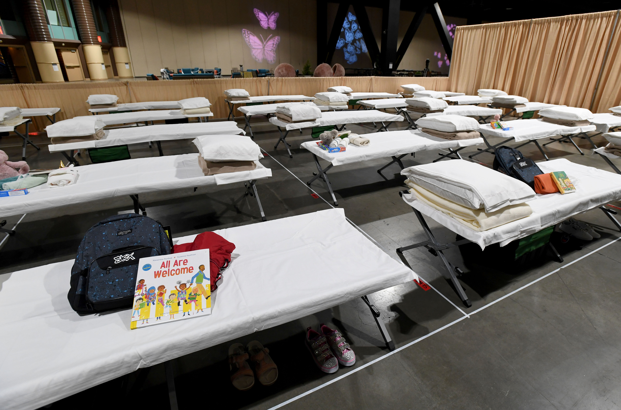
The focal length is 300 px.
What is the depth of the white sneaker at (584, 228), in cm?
256.4
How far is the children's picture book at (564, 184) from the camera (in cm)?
218.6
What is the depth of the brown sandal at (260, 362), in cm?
140.3
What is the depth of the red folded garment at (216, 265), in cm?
146.4
